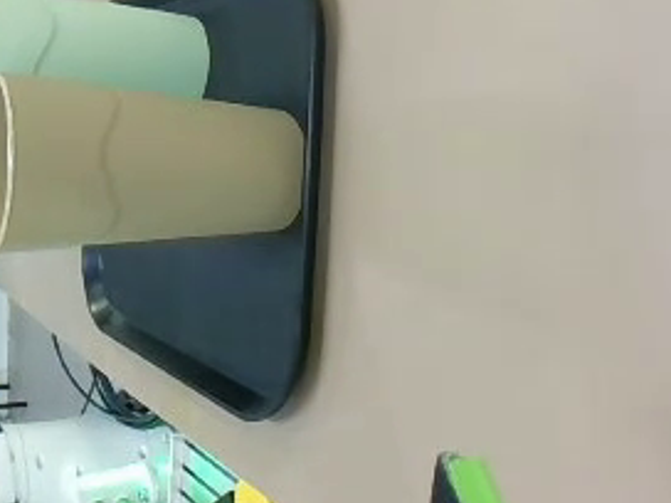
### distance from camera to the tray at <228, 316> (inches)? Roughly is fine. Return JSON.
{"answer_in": 21}

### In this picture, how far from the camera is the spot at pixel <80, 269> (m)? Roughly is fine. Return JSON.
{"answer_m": 0.77}

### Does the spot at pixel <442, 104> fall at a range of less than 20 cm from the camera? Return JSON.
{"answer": false}

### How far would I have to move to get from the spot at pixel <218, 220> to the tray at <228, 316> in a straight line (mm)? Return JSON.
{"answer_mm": 103}

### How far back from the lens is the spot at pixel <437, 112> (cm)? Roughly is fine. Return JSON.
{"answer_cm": 38}

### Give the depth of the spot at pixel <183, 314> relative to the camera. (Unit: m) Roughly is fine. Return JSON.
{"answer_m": 0.58}

